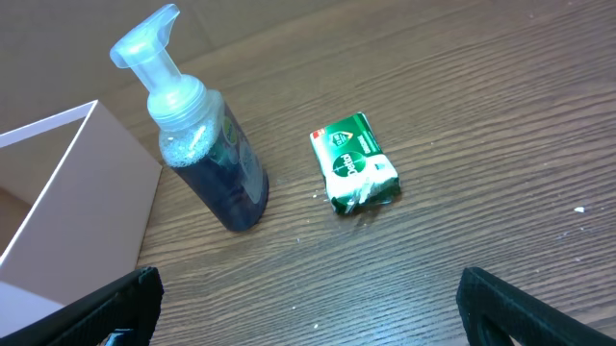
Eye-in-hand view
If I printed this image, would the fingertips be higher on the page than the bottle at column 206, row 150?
no
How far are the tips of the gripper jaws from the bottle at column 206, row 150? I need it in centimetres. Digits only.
14.4
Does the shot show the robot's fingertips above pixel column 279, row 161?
no
